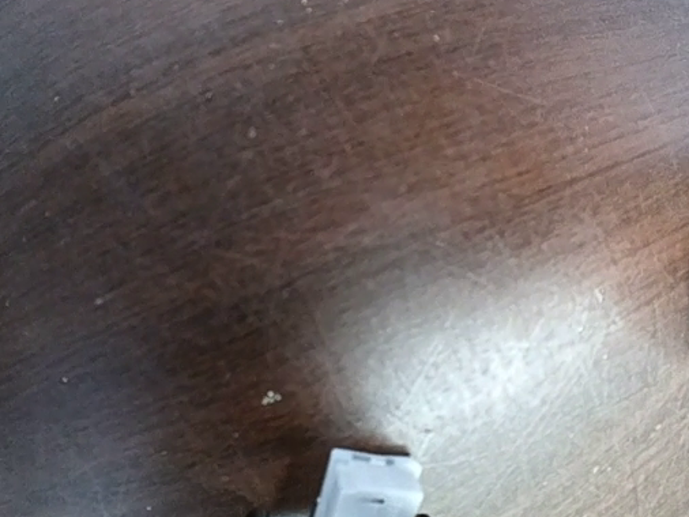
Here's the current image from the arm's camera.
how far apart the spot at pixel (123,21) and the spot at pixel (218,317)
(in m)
0.058 metres.
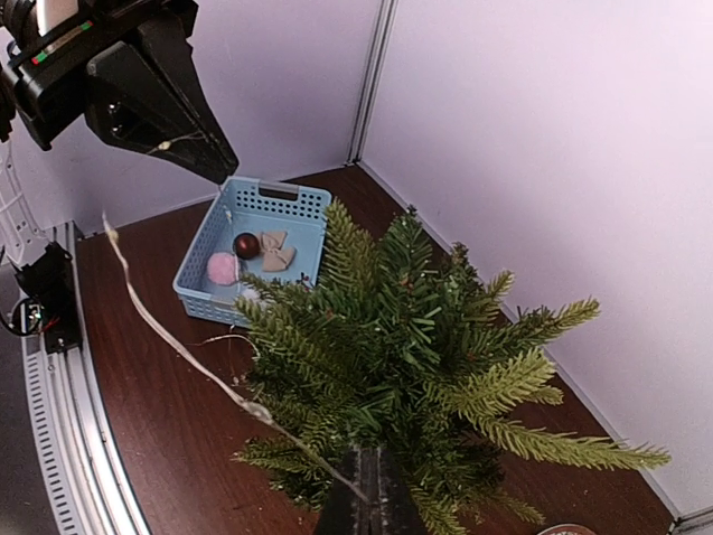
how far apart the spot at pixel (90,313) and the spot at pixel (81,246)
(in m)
0.175 metres.
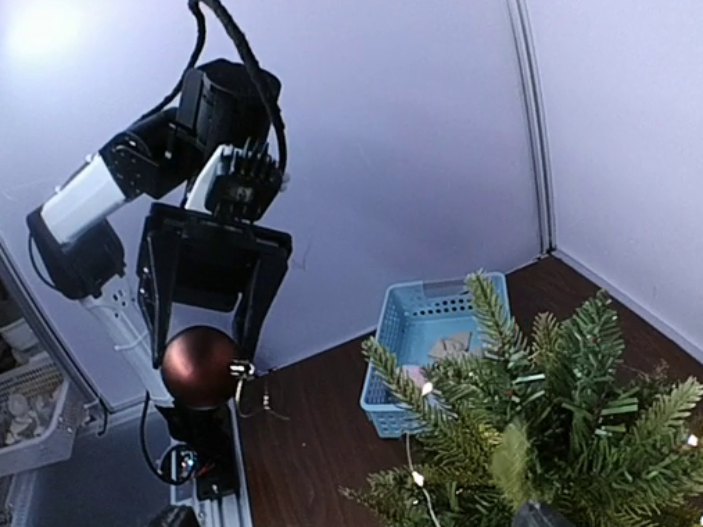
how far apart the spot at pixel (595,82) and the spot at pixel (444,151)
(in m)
0.303 metres.
